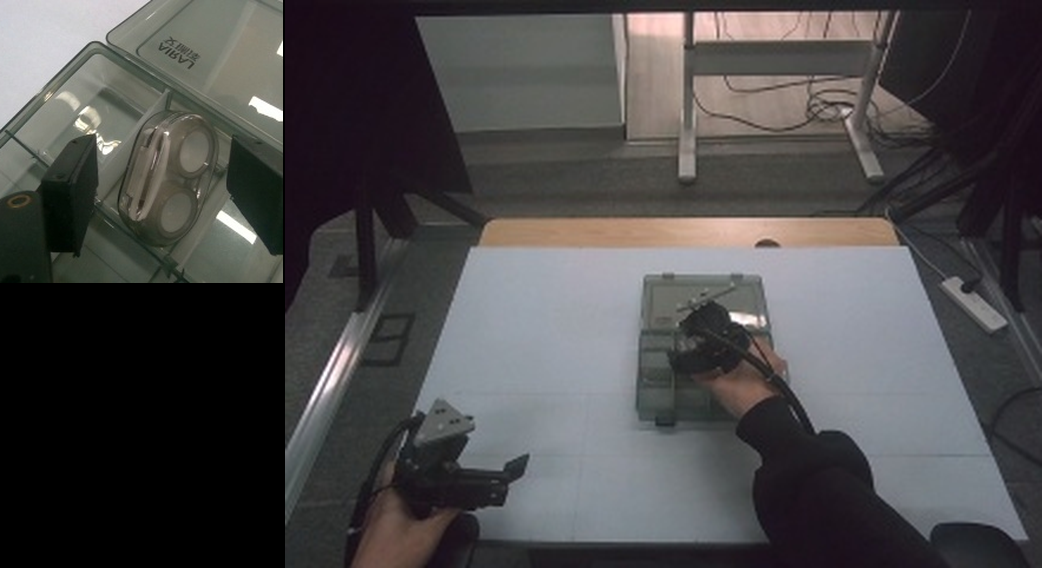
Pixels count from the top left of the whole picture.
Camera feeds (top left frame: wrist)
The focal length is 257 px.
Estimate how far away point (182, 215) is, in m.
0.12
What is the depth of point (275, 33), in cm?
18.6
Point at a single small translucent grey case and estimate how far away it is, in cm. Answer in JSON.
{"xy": [170, 177], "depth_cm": 11.7}
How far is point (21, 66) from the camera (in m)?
0.18
